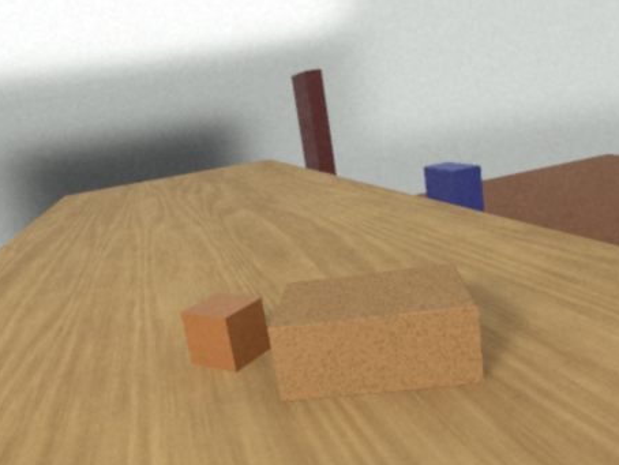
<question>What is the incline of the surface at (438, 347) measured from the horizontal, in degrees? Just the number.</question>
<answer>90</answer>
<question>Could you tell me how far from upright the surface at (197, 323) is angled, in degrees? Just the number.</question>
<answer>0</answer>
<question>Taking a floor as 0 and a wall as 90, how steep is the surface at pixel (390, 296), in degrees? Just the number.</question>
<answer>0</answer>
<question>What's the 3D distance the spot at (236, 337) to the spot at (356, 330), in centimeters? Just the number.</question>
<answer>9.3</answer>
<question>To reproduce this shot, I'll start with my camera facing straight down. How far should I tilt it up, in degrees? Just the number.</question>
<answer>77</answer>
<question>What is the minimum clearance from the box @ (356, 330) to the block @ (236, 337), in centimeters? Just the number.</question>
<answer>1.8</answer>
